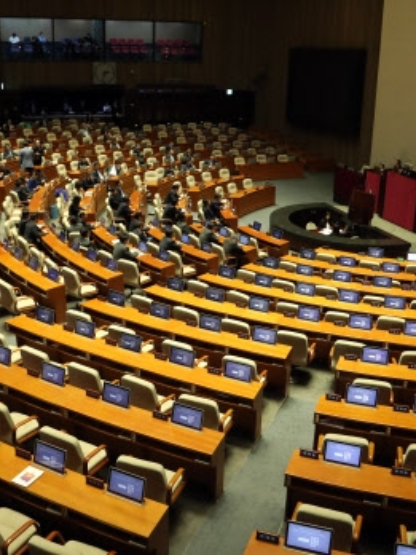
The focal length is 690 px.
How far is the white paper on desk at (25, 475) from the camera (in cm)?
568.8
